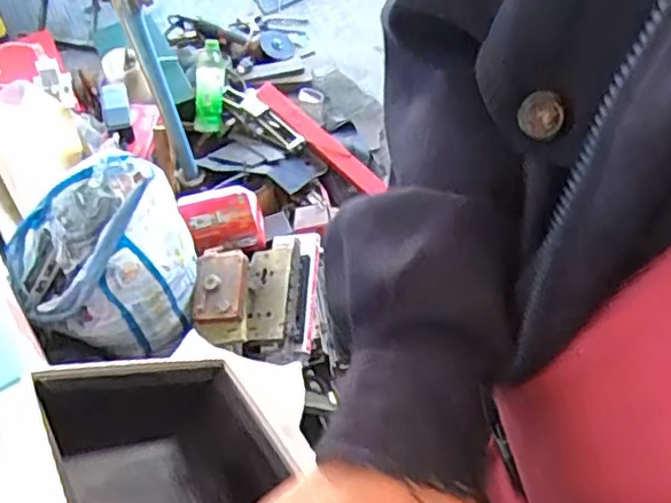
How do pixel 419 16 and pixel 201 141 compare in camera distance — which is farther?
pixel 201 141

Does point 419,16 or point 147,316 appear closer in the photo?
point 419,16

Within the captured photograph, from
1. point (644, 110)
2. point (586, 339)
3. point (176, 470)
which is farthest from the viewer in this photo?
point (176, 470)

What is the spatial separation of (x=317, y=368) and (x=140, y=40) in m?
0.683

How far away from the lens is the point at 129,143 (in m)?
1.345

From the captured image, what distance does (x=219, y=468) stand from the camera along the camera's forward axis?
40.8cm

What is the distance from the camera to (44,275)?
108.8 centimetres

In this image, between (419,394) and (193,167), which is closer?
(419,394)

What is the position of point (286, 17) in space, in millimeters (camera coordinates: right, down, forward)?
(-125, -594, 1737)

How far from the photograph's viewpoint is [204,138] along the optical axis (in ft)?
5.090

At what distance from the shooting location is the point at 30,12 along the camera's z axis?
5.141 ft

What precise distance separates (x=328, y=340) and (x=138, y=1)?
695 mm

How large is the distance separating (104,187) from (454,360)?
2.942ft

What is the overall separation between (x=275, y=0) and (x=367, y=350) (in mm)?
1602

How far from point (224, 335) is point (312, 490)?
943 millimetres

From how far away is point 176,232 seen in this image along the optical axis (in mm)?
1142

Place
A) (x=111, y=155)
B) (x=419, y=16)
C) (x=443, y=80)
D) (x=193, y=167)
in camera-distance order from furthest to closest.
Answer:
(x=193, y=167) > (x=111, y=155) > (x=443, y=80) > (x=419, y=16)

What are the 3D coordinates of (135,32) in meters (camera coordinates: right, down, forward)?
(-0.327, -0.359, 1.131)

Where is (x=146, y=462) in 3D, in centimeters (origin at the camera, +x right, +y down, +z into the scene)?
(-10.8, 12.1, 39.9)

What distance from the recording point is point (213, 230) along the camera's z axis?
131.9 cm

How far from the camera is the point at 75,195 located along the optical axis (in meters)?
1.061

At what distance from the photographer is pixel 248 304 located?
4.175ft

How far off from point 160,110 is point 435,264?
1.151 meters
